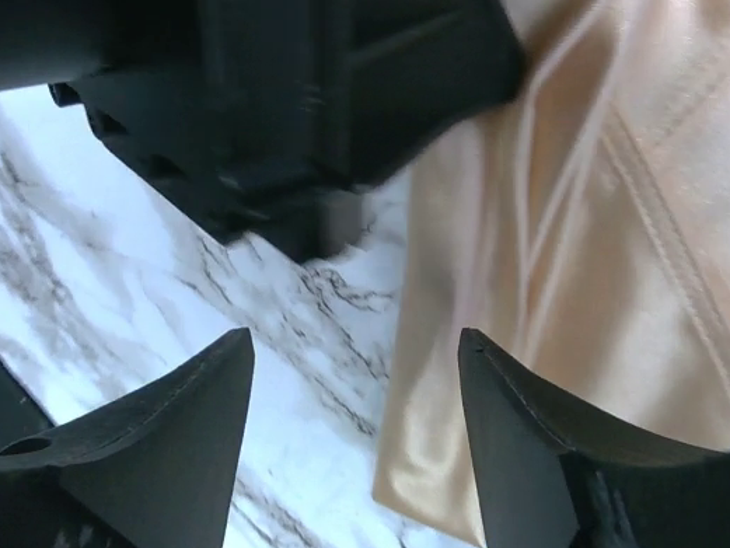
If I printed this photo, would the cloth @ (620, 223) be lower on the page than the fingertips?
No.

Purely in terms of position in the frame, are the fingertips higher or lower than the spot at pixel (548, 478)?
In the frame, the fingertips appear higher than the spot at pixel (548, 478).

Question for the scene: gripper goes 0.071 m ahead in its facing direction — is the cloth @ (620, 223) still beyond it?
no

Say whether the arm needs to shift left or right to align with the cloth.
I'm going with right.

